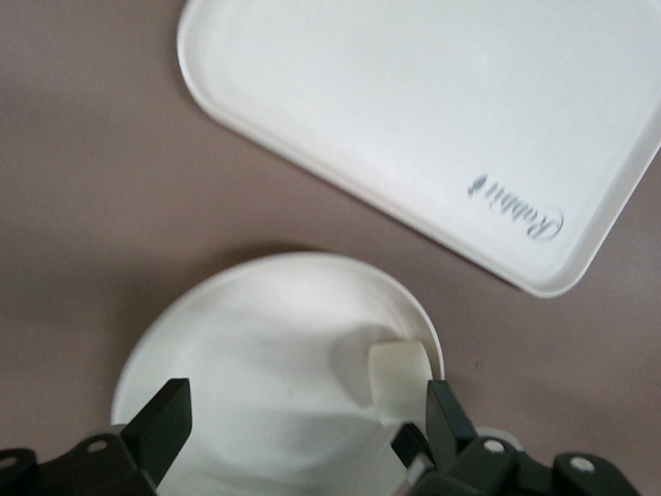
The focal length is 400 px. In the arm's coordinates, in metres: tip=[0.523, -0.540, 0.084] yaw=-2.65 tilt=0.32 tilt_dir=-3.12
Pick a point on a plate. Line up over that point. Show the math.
Plate: at (269, 362)
Spot straight below the gripper: (276, 325)
Gap right in the picture ≈ -0.006 m
Gap up in the picture ≈ -0.024 m
Picture right, in the arm's axes = (cos(yaw), sin(yaw)) = (cos(-2.65), sin(-2.65)) = (-0.882, -0.472)
Picture up, in the arm's axes = (-sin(yaw), cos(yaw)) = (0.472, -0.882)
Move = gap right × picture right + gap up × picture up = -0.006 × (-0.882, -0.472) + (-0.024) × (0.472, -0.882) = (-0.006, 0.024) m
New position = tip + move = (0.523, -0.540) + (-0.006, 0.024) = (0.517, -0.516) m
Distance to move = √((-0.006)² + 0.024²) = 0.025 m
Lined up already (within 0.02 m)? 0.025 ≥ 0.02, so no
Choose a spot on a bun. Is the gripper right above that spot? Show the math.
Bun: at (399, 373)
Spot straight below the gripper: (276, 325)
Gap right in the picture ≈ 0.072 m
Gap up in the picture ≈ -0.034 m
Picture right, in the arm's axes = (cos(yaw), sin(yaw)) = (cos(-2.65), sin(-2.65)) = (-0.882, -0.472)
Picture up, in the arm's axes = (-sin(yaw), cos(yaw)) = (0.472, -0.882)
Move = gap right × picture right + gap up × picture up = 0.072 × (-0.882, -0.472) + (-0.034) × (0.472, -0.882) = (-0.080, -0.004) m
New position = tip + move = (0.523, -0.540) + (-0.080, -0.004) = (0.443, -0.544) m
Distance to move = √((-0.080)² + (-0.004)²) = 0.080 m
Lined up (within 0.02 m)? 0.080 ≥ 0.02, so no
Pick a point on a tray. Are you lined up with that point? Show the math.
Tray: at (414, 113)
Spot straight below the gripper: (276, 325)
Gap right in the picture ≈ 0.088 m
Gap up in the picture ≈ 0.123 m
Picture right, in the arm's axes = (cos(yaw), sin(yaw)) = (cos(-2.65), sin(-2.65)) = (-0.882, -0.472)
Picture up, in the arm's axes = (-sin(yaw), cos(yaw)) = (0.472, -0.882)
Move = gap right × picture right + gap up × picture up = 0.088 × (-0.882, -0.472) + 0.123 × (0.472, -0.882) = (-0.020, -0.150) m
New position = tip + move = (0.523, -0.540) + (-0.020, -0.150) = (0.503, -0.690) m
Distance to move = √((-0.020)² + (-0.150)²) = 0.151 m
Lined up (within 0.02 m)? 0.151 ≥ 0.02, so no
